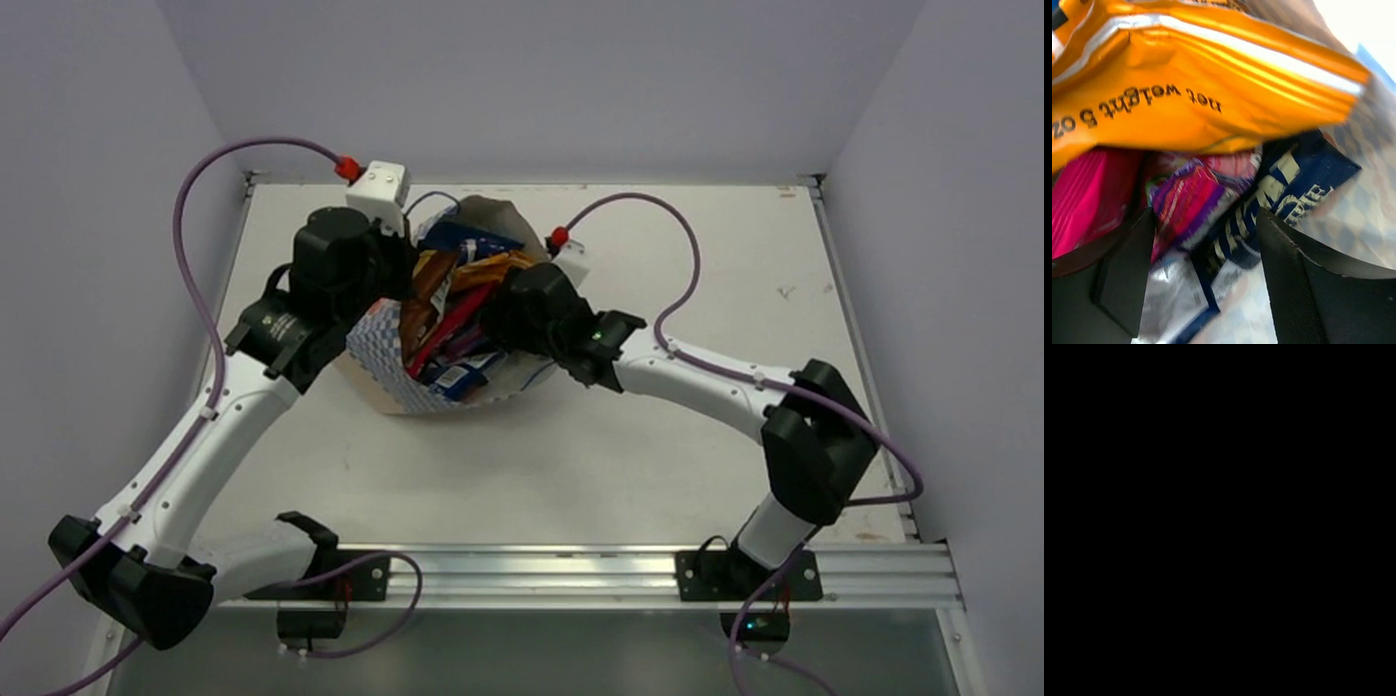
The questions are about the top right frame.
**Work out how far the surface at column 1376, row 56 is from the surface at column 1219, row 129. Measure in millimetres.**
Looks like 104 millimetres.

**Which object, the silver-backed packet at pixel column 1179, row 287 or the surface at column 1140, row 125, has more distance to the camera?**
The silver-backed packet at pixel column 1179, row 287 is the more distant one.

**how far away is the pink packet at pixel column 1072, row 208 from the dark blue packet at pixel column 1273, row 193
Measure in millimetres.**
roughly 94 millimetres

